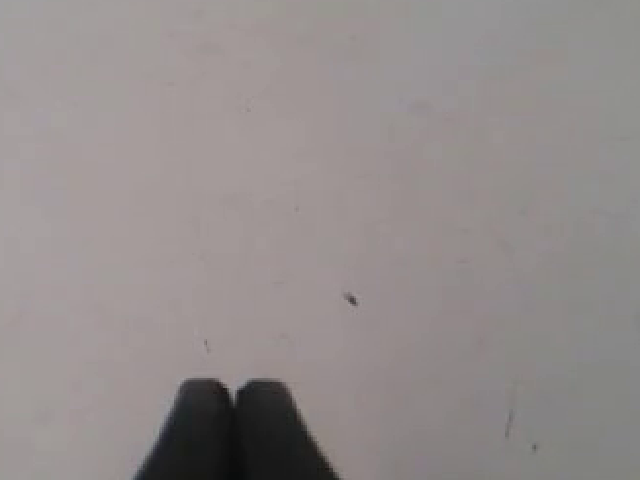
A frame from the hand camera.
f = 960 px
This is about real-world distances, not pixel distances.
Give an estimate of the distance between point <556, 18> and point <486, 283>. Reply in plain English.
~123 mm

Give an estimate of the distance between point <231, 96> and point <464, 169>. Reply in plain English.
~85 mm

Give an estimate of the distance between point <552, 336> and point <208, 61>. Reply in plain English.
~159 mm

